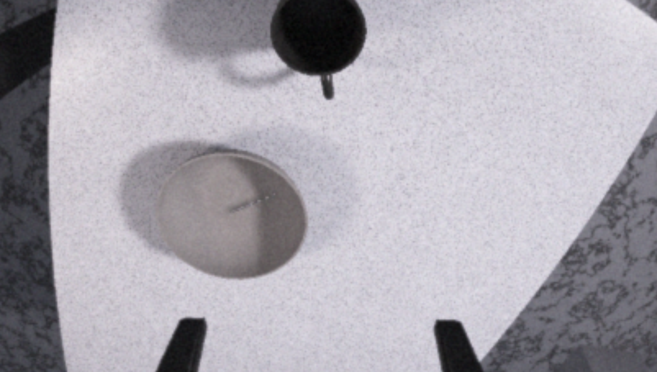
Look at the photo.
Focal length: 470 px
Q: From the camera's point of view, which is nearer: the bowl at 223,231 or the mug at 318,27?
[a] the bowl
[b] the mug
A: [b]
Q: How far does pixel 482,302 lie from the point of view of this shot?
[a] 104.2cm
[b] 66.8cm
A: [b]
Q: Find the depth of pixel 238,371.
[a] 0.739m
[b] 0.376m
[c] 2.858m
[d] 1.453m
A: [a]
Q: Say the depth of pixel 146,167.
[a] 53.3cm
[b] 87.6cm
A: [a]
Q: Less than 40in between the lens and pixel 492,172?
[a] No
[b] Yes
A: [b]
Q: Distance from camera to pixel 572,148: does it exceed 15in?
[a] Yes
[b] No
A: [a]
